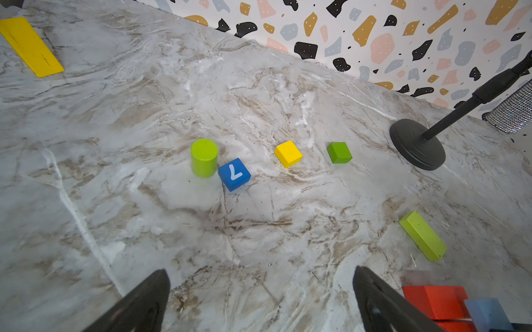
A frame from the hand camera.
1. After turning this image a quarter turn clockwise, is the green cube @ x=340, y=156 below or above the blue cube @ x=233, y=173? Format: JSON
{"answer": "below"}
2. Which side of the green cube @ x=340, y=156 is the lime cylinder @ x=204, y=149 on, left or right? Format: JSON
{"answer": "left"}
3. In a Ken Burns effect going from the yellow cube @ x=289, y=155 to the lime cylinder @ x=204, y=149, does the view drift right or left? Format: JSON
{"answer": "left"}
